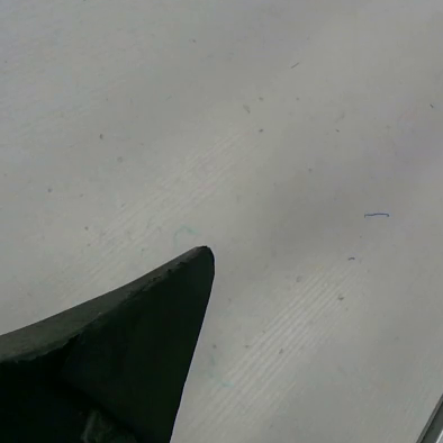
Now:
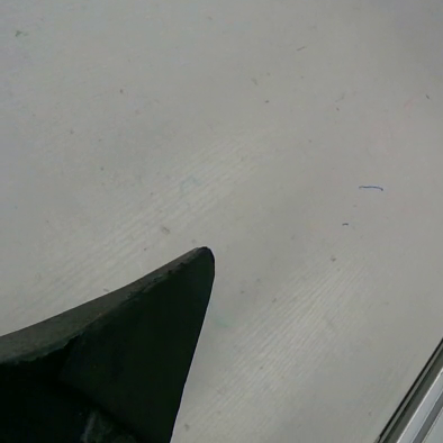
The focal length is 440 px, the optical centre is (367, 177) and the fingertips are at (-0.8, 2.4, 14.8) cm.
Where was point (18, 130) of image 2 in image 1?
out of view
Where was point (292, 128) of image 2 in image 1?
[290, 158]
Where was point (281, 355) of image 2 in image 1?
[291, 410]
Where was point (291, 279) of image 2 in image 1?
[298, 326]
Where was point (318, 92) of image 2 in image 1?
[316, 114]
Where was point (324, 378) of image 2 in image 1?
[337, 428]
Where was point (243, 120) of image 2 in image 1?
[236, 154]
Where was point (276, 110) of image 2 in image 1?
[271, 139]
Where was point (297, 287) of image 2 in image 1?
[304, 334]
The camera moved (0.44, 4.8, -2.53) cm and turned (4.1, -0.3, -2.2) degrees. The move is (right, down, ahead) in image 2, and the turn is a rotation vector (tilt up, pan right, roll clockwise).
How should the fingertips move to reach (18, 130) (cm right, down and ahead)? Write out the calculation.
In image 1: out of view, so can't triangulate
Estimated depth ≈ 27.0 cm
Right of the camera ≈ -21.7 cm
Down from the camera ≈ -2.9 cm
Offset = (right, down, depth) - fingertips = (-21.7, -2.9, 27.0) - (-0.8, 2.4, 14.8) = (-20.9, -5.3, 12.2) cm
Between the fingers? no
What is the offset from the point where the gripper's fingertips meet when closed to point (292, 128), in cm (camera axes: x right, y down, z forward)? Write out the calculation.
In image 1: (290, 158)
Lens distortion: small
Without the rotation = (290, 158) rotated by (-4.1, 0.3, 2.2) degrees = (293, 187)
Shift in y = 187 - 128 = 59 px
Pixels from centre = 187 - 177 = 10 px
Depth = (focal length · move down - pixels from centre · move ahead) / shift = (440 · 4.8 - 10 · (-2.53)) / 59 = (2112 - (-25.3)) / 59 = 2137.3 / 59 = 36.2 cm
Right of the camera = (x - centre x) · depth / focal length = (292 - 367) · 36.2 / 440 = -6.2 cm
Down from the camera = (y - centre y) · depth / focal length = (128 - 177) · 36.2 / 440 = -4.0 cm
Offset = (right, down, depth) - fingertips = (-6.2, -4.0, 36.2) - (-0.8, 2.4, 14.8) = (-5.4, -6.4, 21.4) cm
Between the fingers? no
